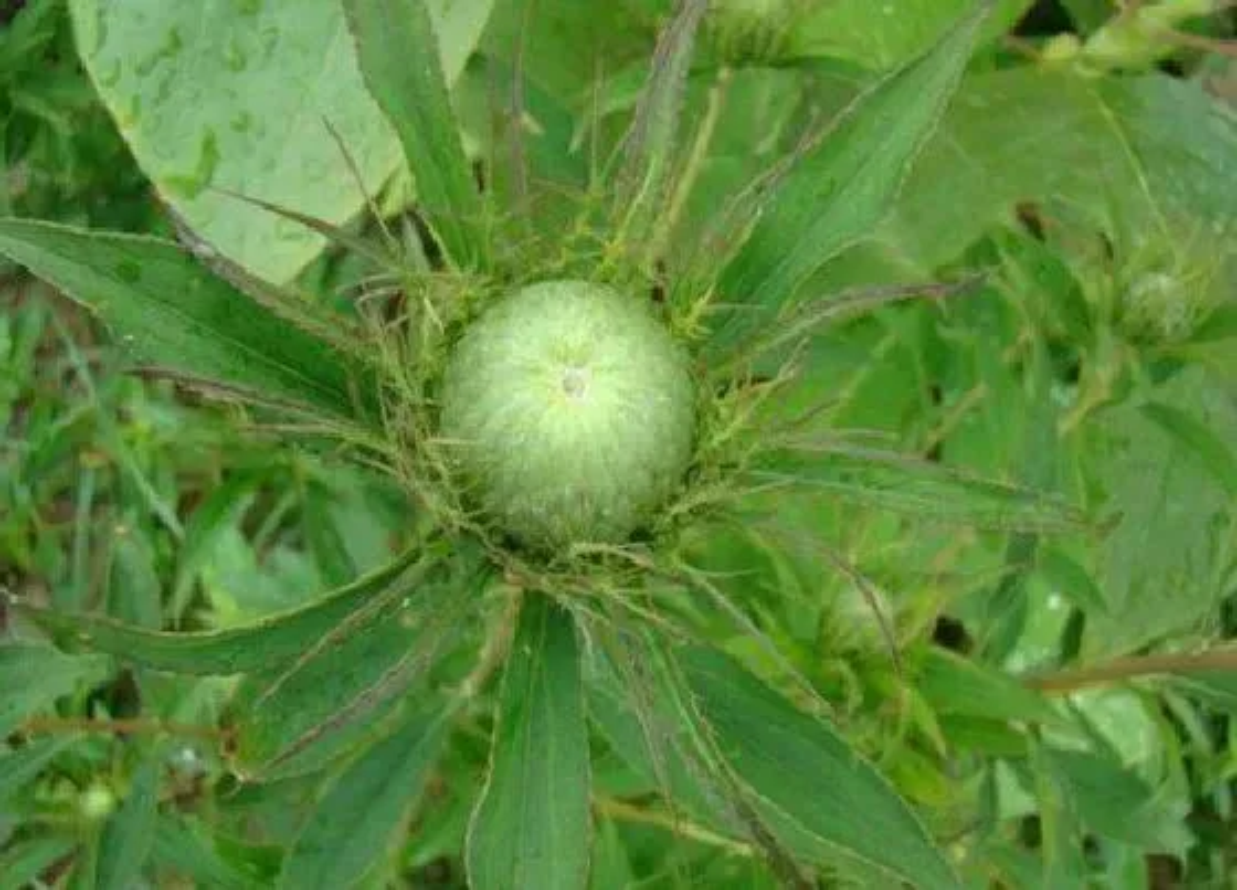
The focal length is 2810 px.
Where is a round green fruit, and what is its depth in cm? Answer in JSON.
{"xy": [568, 414], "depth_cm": 25.6}
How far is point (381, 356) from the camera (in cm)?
26.4
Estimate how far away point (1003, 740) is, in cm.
33.4
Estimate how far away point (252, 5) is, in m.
0.355
